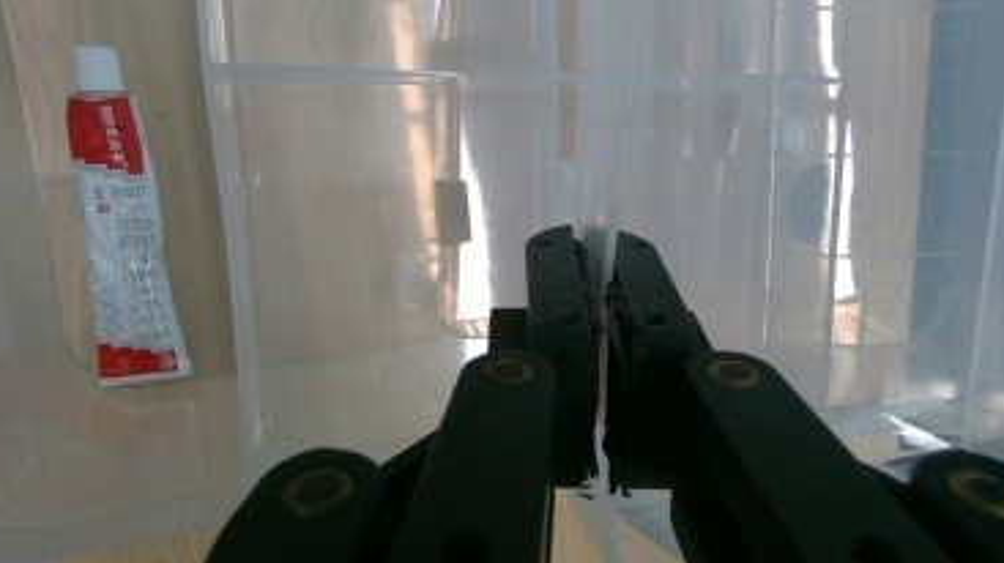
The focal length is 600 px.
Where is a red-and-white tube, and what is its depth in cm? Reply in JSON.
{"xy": [119, 217], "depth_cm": 20.5}
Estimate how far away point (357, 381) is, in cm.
25.6
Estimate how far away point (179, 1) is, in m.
0.210
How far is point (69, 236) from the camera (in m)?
0.210
